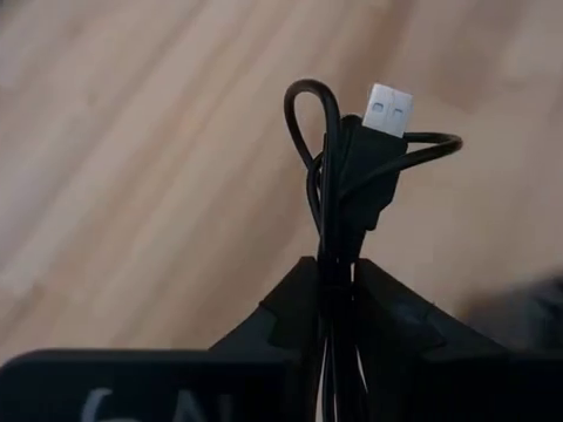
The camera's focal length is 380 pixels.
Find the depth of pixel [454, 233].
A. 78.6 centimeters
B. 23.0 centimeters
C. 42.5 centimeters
B
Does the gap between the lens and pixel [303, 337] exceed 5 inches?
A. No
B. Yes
A
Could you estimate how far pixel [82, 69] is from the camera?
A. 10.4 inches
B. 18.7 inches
A
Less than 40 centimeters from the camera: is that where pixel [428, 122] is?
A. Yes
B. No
A
